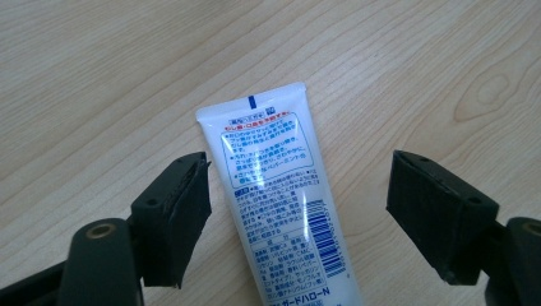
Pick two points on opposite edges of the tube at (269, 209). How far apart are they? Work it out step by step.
Actual span ≈ 4.9 cm
Opposite edges: (233, 219), (331, 193)
Span in the image = √((331 − 233)² + (219 − 193)²) = 101 px
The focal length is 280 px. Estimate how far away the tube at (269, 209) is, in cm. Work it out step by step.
Distance from the camera = focal length × actual span / span in the image = 280 × 4.9 / 101 = 13.6 cm
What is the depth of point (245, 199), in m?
0.133
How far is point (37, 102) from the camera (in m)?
0.156
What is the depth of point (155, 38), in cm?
16.5
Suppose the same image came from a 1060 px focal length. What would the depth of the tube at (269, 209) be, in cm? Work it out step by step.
Distance from the camera = focal length × actual span / span in the image = 1060 × 4.9 / 101 = 51.4 cm
